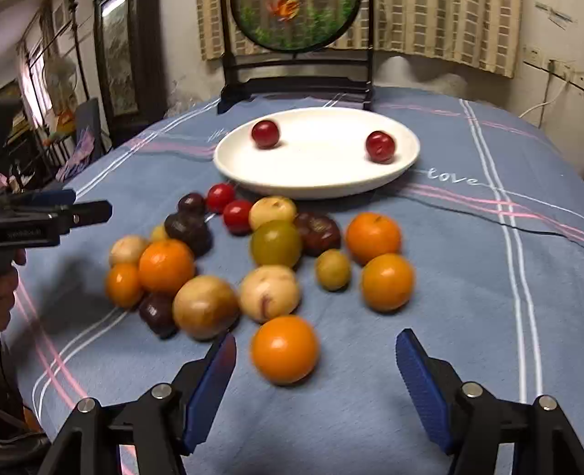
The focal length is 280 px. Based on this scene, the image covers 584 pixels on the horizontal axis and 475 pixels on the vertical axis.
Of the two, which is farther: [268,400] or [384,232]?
[384,232]

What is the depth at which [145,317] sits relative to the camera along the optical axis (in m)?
0.176

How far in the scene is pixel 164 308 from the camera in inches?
7.09

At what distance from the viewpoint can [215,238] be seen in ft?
0.850

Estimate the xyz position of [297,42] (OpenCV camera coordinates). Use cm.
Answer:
(0.2, -44.1, 52.7)

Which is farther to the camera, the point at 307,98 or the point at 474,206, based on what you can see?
the point at 307,98

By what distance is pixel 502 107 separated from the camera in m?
0.847

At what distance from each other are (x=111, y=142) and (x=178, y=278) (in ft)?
7.059

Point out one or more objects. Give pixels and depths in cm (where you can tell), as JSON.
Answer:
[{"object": "orange", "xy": [285, 350], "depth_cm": 13.5}, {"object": "white plate", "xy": [321, 183]}]

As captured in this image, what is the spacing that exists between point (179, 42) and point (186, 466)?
186.3 cm

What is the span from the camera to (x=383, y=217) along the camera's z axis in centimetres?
20.9

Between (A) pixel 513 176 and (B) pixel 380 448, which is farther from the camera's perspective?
(A) pixel 513 176

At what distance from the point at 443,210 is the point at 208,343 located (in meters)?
0.244

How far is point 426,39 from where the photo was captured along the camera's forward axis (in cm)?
78.4

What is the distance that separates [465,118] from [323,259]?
486 millimetres

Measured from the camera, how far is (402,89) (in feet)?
2.106

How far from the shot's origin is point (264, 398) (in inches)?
5.56

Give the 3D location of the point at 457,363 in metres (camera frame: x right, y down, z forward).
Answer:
(0.102, 0.078, 0.140)
